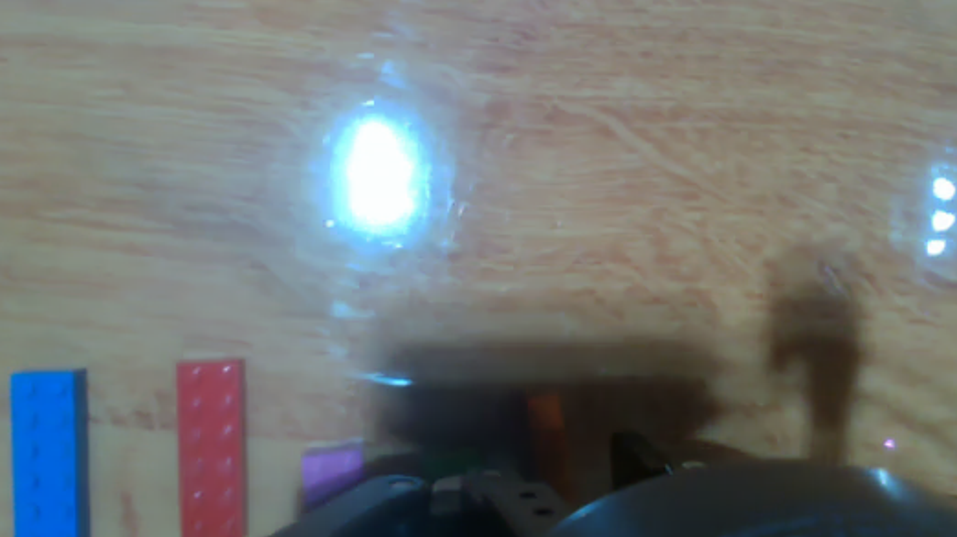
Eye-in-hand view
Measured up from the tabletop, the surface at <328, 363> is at 0.0 cm.
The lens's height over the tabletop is 23.0 cm.
